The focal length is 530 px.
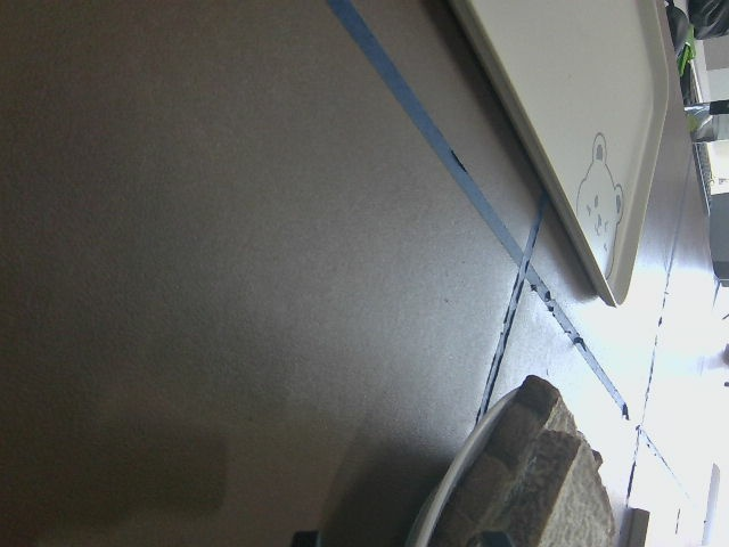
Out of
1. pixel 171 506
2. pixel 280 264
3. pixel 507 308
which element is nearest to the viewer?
pixel 171 506

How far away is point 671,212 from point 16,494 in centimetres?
69.9

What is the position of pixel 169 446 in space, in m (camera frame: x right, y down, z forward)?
(-0.054, 0.047, 0.147)

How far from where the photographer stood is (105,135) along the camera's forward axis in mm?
128

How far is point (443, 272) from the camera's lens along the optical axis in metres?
0.25

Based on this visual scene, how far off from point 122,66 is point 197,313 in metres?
0.07

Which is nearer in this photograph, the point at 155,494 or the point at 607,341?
the point at 155,494

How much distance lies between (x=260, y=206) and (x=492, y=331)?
0.17 metres

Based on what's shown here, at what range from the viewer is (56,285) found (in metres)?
0.12

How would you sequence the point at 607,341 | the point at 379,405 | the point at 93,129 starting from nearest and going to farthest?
the point at 93,129
the point at 379,405
the point at 607,341

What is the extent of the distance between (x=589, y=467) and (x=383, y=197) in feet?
0.49

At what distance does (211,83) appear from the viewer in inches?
5.88

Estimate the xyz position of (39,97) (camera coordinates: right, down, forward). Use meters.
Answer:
(-0.072, -0.040, 0.117)

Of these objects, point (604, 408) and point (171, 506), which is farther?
point (604, 408)

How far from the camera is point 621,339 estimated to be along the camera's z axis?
0.50m

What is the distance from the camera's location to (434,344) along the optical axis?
249 mm

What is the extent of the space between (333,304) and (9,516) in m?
0.11

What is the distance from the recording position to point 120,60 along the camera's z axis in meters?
0.13

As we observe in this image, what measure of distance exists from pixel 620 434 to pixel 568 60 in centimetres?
36.7

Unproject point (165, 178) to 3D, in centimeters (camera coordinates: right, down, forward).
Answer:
(-5.3, -2.6, 14.1)

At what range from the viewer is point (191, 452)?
0.15 meters

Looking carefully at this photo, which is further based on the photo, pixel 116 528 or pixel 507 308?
pixel 507 308

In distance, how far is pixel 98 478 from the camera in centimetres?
13.3
